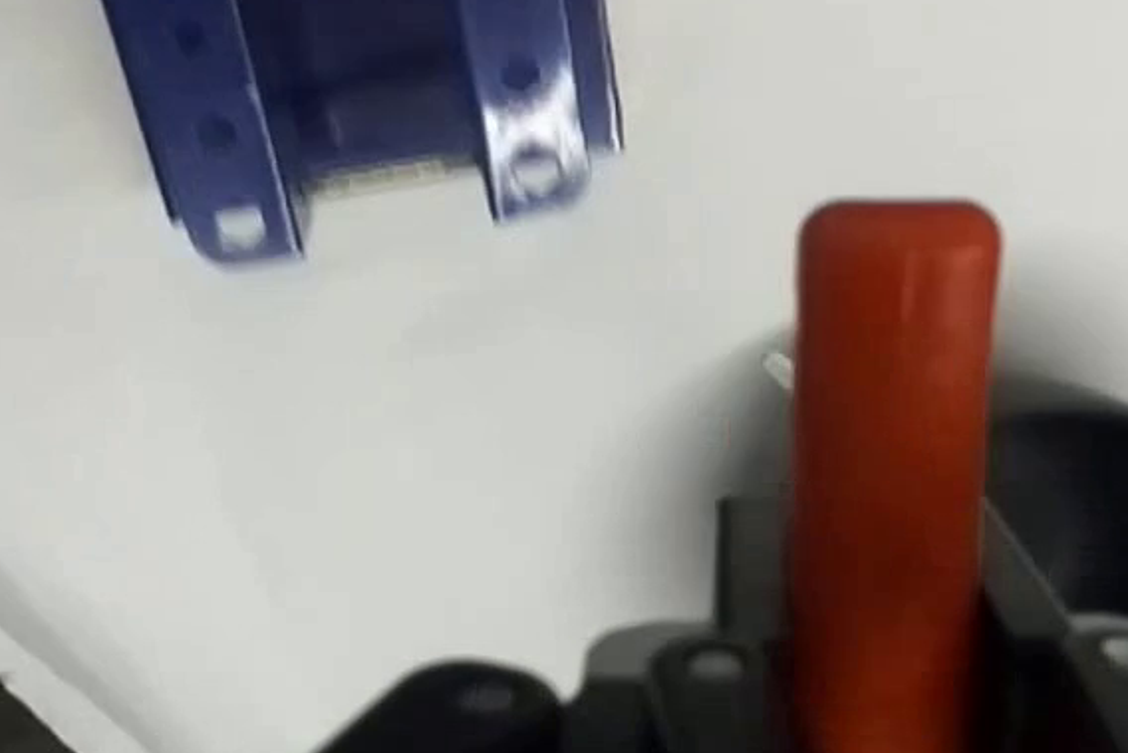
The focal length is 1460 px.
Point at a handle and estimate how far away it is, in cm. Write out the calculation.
Position in the image: (894, 382)
Endpoints: (784, 545), (980, 558)
Apparent span = √((980 − 784)² + (558 − 545)²) = 196 px
Actual span ≈ 1.8 cm
Distance from the camera = focal length × actual span ÷ apparent span = 1460 × 1.8 ÷ 196 = 13.4 cm
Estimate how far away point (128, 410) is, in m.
0.410
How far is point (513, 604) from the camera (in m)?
0.444
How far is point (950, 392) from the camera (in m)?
0.131
